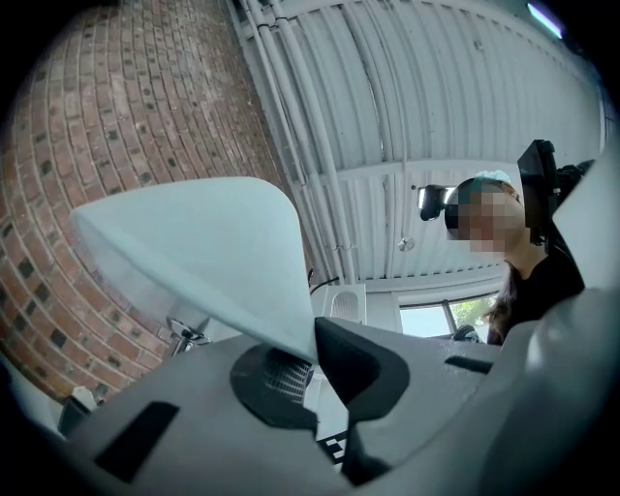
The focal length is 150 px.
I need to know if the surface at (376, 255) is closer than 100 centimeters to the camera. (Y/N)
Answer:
N
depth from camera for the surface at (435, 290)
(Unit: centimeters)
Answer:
The camera is 196.0 centimeters from the surface at (435, 290).
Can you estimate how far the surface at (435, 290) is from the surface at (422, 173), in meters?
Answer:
Straight line: 1.877 meters.
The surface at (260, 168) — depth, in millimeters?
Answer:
Estimated at 935 millimeters.
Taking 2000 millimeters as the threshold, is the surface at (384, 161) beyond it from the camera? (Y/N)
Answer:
N
